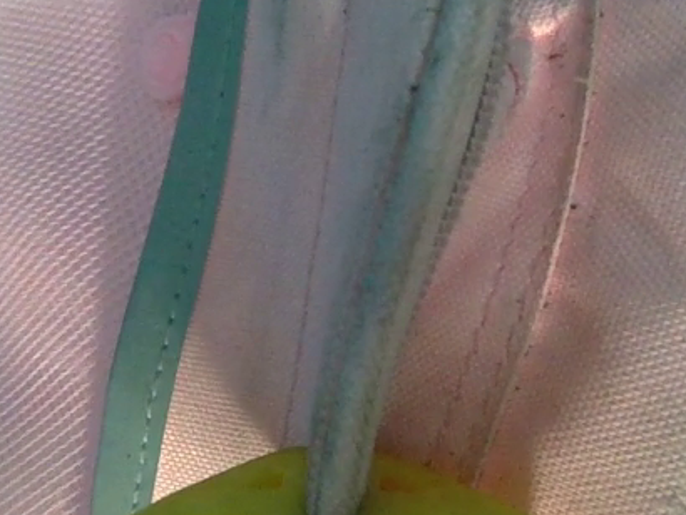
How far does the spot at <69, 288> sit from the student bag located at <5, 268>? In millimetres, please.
12 millimetres
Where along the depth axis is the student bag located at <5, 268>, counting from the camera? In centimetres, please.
10.6 centimetres
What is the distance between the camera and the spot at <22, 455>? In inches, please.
4.1 inches
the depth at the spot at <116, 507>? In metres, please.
0.101 metres
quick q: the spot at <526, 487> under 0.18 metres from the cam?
yes
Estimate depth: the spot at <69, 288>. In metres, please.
0.104 metres
